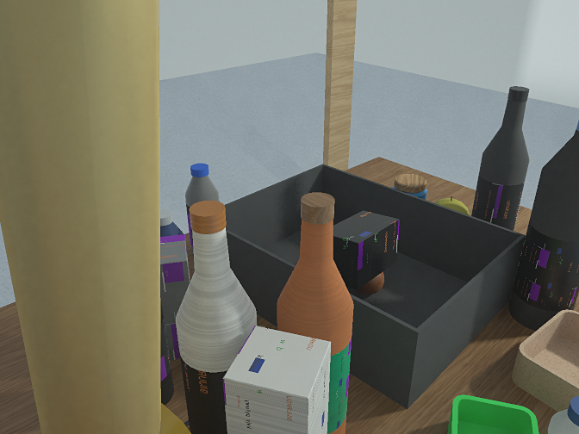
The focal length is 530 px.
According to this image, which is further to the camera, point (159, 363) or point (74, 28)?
point (159, 363)

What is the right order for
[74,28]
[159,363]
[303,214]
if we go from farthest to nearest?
[303,214] > [159,363] > [74,28]

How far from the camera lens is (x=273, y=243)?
3.208 ft

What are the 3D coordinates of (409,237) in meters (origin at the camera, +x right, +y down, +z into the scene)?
(0.212, 0.036, 0.921)

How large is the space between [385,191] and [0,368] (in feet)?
2.088

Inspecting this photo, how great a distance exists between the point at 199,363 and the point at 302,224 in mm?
160

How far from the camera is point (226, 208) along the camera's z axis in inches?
33.86

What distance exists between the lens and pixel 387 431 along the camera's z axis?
609mm

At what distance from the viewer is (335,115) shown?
2.582 meters

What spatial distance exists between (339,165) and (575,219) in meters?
2.089

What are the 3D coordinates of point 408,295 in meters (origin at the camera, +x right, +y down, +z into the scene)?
(0.191, 0.126, 0.835)

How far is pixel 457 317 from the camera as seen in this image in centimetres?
66.4

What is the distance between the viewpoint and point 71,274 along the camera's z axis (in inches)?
10.84

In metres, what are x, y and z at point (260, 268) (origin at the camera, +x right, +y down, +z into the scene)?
(-0.041, 0.073, 0.753)

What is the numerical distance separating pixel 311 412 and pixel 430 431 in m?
0.253

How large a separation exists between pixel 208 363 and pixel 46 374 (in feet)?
0.614

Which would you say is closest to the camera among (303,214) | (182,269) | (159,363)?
(159,363)

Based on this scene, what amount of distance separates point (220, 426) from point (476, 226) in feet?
1.657

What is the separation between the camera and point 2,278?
2311mm

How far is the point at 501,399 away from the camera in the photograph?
0.647 meters

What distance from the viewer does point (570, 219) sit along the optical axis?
67.1 cm

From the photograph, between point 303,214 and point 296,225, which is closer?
point 303,214
